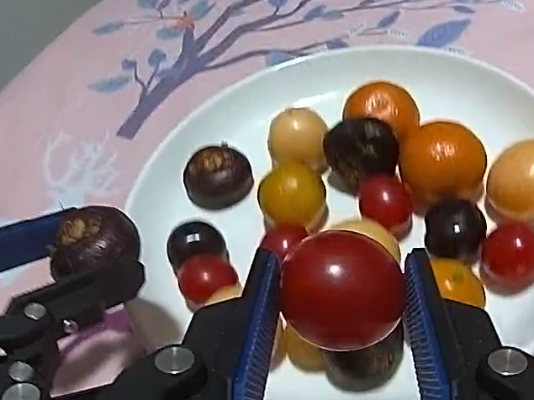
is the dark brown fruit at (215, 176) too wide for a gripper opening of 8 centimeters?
No.

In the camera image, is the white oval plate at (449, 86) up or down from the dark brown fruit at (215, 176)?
up

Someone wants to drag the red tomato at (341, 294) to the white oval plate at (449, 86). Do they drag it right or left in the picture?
right

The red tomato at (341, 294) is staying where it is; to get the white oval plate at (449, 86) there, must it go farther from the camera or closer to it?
closer

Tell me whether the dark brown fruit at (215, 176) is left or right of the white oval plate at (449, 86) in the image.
left

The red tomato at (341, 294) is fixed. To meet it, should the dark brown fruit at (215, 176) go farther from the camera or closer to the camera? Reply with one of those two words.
closer

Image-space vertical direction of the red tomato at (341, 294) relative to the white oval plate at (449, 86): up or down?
down

